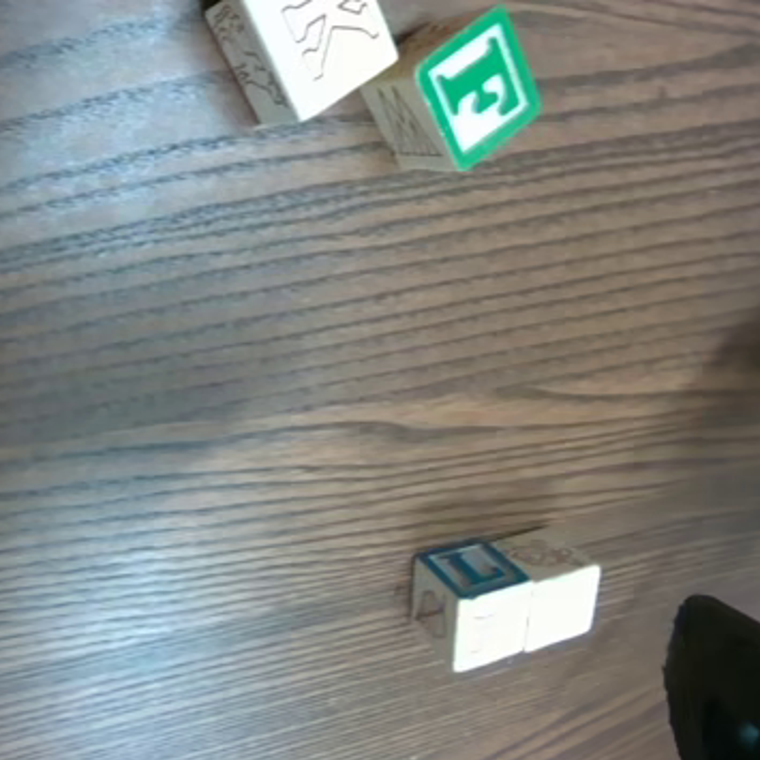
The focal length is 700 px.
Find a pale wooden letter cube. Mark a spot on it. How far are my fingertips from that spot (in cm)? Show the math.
Where the fingertips would meet: at (286, 633), depth ≈ 9.5 cm
Pale wooden letter cube: at (454, 97), depth ≈ 17.0 cm
Ahead = object depth - fingertip depth = 17.0 - 9.5 = 7.5 cm
Right of the fingertips ≈ 4.1 cm
Down from the fingertips ≈ -10.5 cm
Distance = sqrt(ahead^2 + right^2 + down^2) = sqrt(7.5^2 + 4.1^2 + (-10.5)^2) = 13.5 cm
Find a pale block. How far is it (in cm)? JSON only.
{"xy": [559, 568], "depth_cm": 24.8}
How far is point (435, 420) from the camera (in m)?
0.24
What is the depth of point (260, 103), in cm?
17.4
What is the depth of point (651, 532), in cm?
30.4
